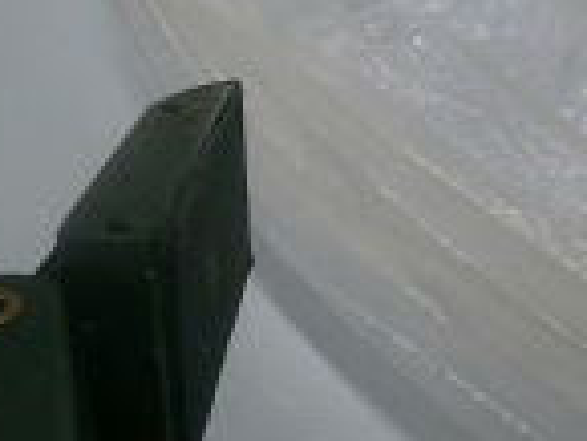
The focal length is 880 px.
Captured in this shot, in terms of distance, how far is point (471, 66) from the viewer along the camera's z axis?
182 mm

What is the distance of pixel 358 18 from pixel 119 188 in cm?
12.7

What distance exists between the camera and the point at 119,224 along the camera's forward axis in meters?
0.07

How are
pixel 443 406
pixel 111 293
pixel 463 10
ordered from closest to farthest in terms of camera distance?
pixel 111 293, pixel 443 406, pixel 463 10

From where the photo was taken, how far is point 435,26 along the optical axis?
0.19m

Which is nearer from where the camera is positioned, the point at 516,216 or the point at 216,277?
the point at 216,277

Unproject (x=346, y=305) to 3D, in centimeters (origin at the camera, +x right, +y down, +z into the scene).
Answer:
(1.1, 1.6, 17.2)

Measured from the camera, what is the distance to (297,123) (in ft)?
0.63

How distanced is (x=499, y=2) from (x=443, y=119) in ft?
0.10

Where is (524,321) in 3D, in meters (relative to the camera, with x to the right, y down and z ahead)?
(0.042, 0.018, 0.159)

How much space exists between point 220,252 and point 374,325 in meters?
0.08

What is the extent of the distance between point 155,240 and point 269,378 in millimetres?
104

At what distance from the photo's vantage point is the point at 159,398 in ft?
0.25

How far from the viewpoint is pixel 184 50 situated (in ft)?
0.67

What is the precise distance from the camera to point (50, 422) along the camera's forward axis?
62mm

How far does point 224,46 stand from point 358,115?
1.46 inches

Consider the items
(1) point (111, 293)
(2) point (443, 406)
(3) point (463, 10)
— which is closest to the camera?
(1) point (111, 293)

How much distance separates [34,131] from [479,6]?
4.25 inches

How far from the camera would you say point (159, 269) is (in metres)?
0.07

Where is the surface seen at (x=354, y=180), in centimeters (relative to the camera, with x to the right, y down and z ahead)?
(1.3, -0.9, 18.2)

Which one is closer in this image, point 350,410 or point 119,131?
point 350,410

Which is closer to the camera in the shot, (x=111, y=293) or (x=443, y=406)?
(x=111, y=293)

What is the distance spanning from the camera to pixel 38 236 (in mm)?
202
